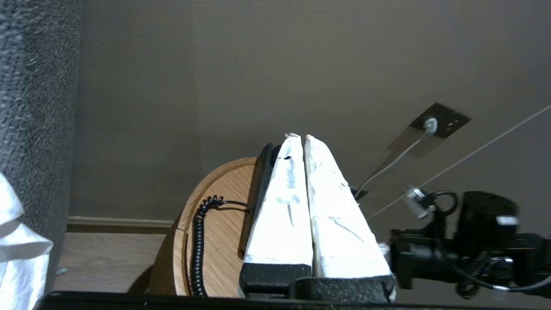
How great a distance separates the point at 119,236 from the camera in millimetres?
839

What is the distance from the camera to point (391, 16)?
0.458 metres

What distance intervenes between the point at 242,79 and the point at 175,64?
112 millimetres

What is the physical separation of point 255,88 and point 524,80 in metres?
0.671

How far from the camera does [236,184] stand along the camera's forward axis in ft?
1.670

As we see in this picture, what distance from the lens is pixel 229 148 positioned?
25.32 inches

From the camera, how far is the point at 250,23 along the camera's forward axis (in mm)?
413

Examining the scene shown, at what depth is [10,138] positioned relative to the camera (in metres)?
0.212

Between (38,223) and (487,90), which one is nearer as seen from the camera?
(38,223)

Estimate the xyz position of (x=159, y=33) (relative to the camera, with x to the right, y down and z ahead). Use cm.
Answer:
(-16.7, -17.6, 39.3)

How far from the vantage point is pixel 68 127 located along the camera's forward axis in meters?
0.401

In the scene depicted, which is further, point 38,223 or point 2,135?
point 38,223

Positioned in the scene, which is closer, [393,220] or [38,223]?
[38,223]

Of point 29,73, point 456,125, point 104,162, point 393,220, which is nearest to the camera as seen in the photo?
point 29,73

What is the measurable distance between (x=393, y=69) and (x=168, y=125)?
0.455 m

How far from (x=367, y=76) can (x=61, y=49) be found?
48.7cm

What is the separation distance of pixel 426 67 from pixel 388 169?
16.51 inches

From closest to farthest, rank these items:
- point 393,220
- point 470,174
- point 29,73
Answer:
point 29,73
point 470,174
point 393,220

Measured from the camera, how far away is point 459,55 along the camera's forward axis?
56.7 centimetres

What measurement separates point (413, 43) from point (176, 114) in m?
0.456

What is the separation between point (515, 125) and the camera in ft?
2.830

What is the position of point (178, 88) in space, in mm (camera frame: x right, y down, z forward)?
(-168, -120, 475)

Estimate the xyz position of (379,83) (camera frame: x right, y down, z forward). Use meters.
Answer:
(0.211, -0.157, 0.582)
